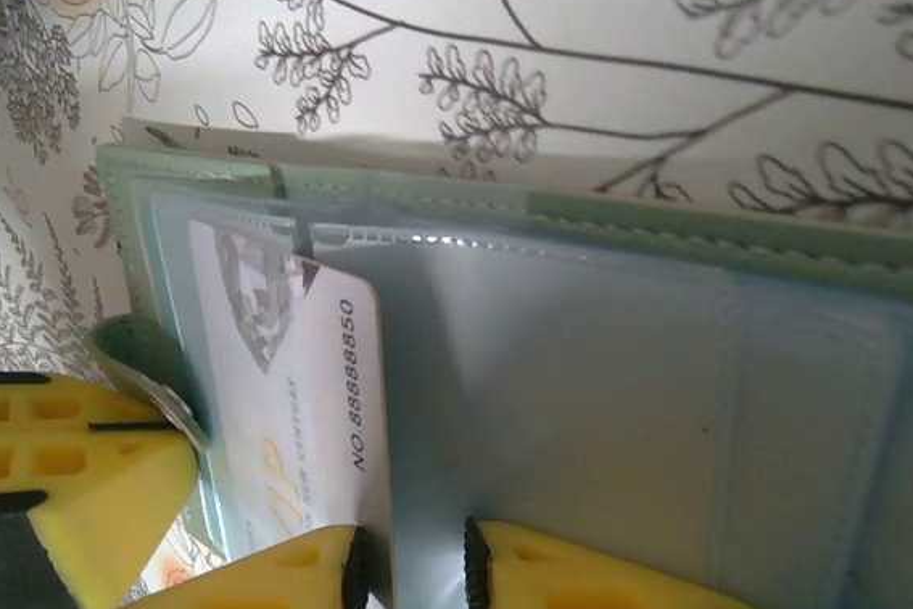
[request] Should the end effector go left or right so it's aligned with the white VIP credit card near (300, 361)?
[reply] Left!
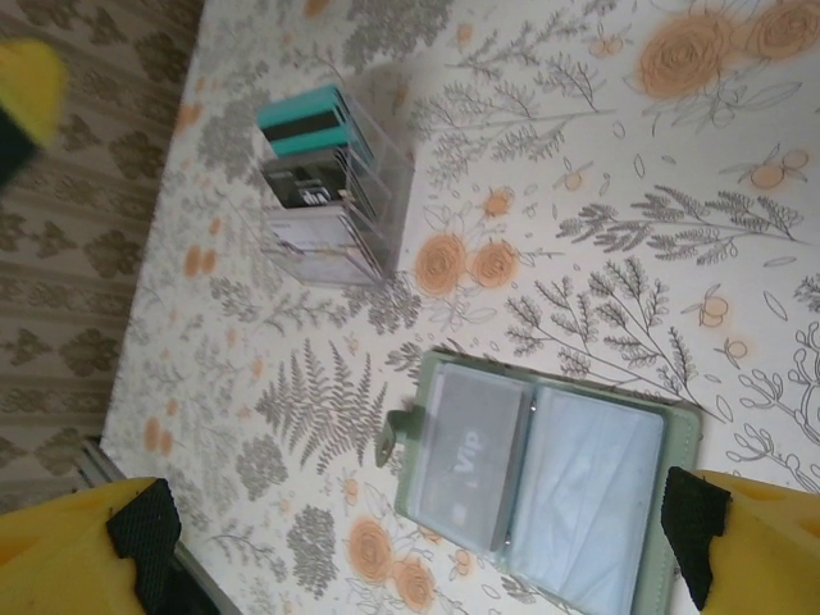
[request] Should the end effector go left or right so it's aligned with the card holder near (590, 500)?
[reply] Right!
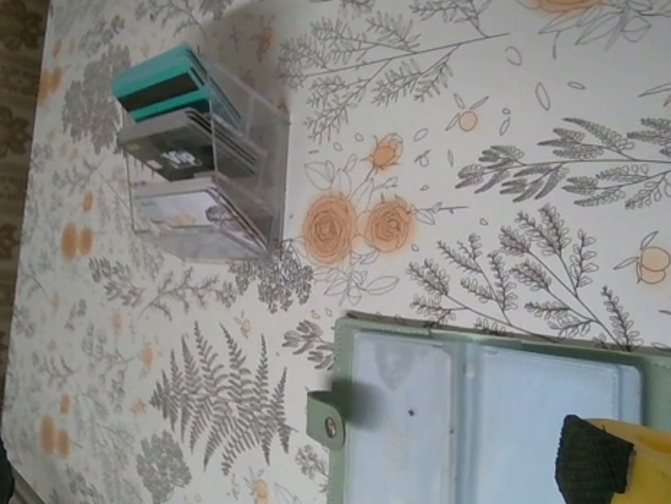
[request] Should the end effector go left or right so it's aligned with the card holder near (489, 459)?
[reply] Right!
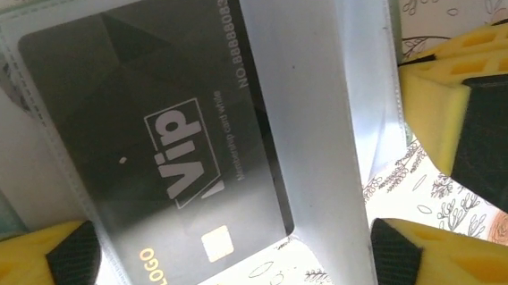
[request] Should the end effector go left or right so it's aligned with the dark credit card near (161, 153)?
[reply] Left!
